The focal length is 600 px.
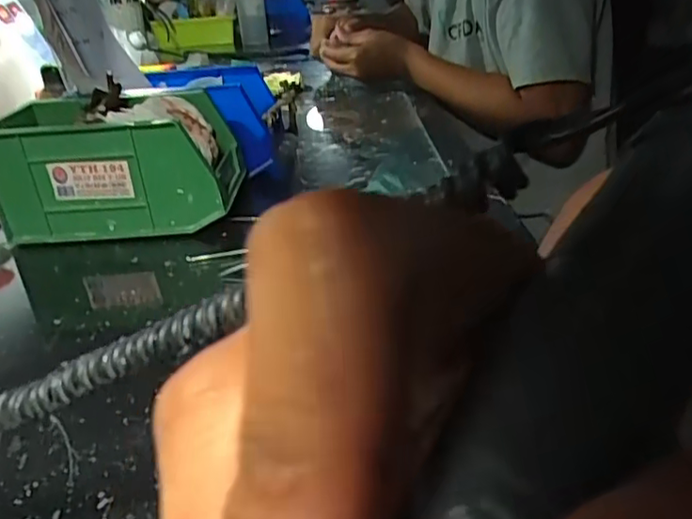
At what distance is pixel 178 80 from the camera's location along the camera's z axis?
0.562m

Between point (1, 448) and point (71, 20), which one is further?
point (71, 20)

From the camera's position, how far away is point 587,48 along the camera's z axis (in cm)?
68.3

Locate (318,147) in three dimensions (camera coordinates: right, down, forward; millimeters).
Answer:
(-29, -116, 620)

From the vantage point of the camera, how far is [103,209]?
0.440 meters

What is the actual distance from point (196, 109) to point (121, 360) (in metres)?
0.363

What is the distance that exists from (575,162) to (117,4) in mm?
1082

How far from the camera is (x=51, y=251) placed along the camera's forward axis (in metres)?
0.447

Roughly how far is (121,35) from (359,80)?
21.58 inches

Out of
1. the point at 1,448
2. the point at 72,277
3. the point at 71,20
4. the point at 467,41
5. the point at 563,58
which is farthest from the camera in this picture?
the point at 467,41

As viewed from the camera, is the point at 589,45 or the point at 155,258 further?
the point at 589,45

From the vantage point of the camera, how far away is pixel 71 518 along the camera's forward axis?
228 mm

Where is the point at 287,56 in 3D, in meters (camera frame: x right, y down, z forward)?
(-0.121, -0.419, 1.237)

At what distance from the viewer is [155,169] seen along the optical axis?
426 millimetres

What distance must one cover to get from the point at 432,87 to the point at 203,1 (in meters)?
1.080

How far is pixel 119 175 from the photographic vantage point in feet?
1.409

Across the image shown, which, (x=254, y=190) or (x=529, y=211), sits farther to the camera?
(x=529, y=211)

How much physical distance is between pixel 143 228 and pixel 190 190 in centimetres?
5.1

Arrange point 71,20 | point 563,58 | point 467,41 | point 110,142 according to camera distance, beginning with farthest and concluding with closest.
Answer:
point 467,41 > point 563,58 > point 71,20 > point 110,142

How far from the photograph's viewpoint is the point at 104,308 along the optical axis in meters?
0.481

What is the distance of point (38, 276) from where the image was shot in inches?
18.00

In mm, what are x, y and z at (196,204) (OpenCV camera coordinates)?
(-109, -40, 436)

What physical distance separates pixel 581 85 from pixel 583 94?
0.020 meters
